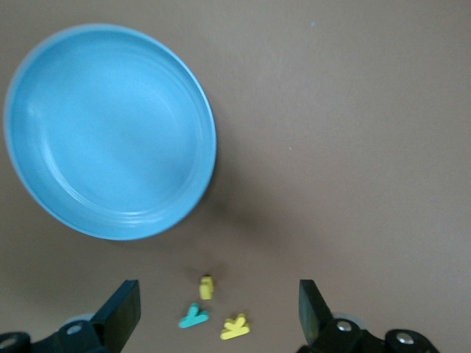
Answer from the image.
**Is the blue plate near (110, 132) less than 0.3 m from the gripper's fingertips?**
yes

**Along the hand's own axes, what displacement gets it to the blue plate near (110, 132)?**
0.118 m left, 0.098 m up, 0.130 m forward

